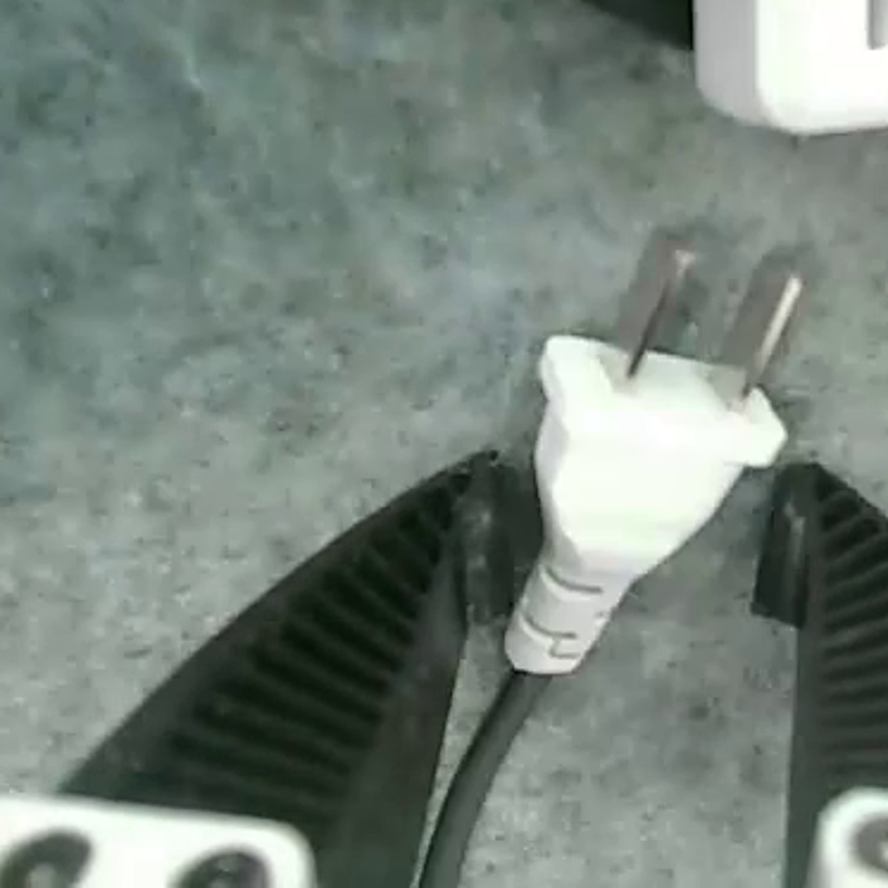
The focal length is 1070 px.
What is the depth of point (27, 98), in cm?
10.2
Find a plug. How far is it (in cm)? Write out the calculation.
Location: (653, 434)
Endpoints: (537, 448), (738, 474)
Size in the image = √((738 - 537)² + (474 - 448)²) = 203 px
Physical size ≈ 2.0 cm
Depth = focal length · physical size / size in the image = 1070 · 2.0 / 203 = 10.5 cm
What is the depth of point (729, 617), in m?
0.124
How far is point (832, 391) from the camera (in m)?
0.115
